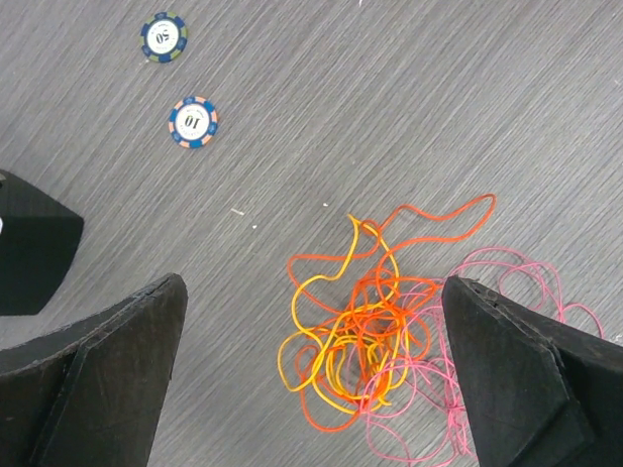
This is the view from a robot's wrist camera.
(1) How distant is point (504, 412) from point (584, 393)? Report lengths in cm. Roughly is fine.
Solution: 3 cm
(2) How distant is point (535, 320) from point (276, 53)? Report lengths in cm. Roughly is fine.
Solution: 29 cm
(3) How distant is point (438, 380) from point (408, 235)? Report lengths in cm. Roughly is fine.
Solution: 10 cm
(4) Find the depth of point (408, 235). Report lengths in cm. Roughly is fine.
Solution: 30 cm
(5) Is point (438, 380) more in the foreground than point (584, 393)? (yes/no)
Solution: No
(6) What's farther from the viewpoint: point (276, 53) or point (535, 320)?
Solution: Point (276, 53)
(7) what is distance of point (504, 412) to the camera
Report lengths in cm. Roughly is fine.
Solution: 10 cm
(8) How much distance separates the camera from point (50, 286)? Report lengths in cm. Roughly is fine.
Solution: 36 cm
